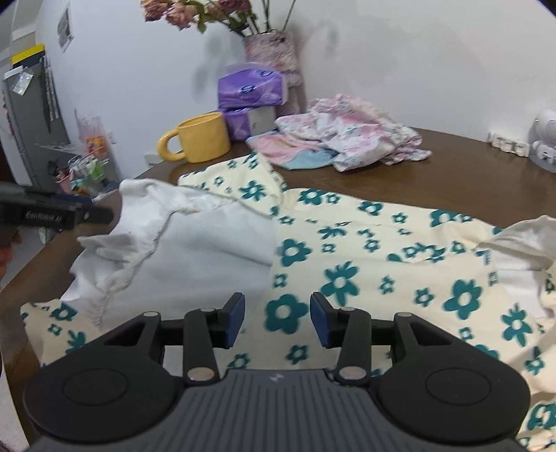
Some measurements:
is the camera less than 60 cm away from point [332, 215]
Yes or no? yes
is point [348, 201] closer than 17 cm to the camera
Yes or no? no
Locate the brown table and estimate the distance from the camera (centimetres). [469, 174], 31.5 cm
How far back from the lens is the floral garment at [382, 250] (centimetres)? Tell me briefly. It's about 21.0 cm away.
